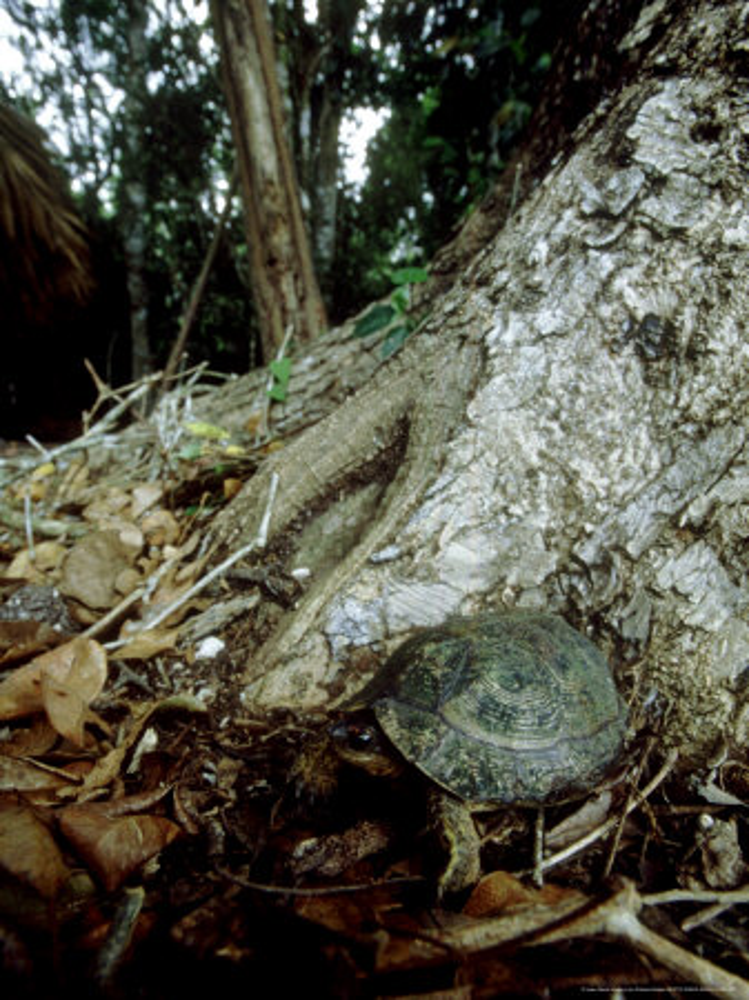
How far should the jaws open to grab the turtle shell seen at (503, 710)? Tell me briefly.
Answer:
Probably around 109 millimeters.
Can the hand, opened 60 millimeters, get around the fallen dry leaf seen at (116, 836)?
Answer:
Yes.
What is the real-world size of the twig seen at (318, 890) at its longest? Tell me briefly.
Answer:
close to 89 millimeters
From where the camera stands, is the turtle shell seen at (503, 710) or the twig seen at (318, 890) closer? Tell me briefly.
Answer:
The twig is the nearer one.
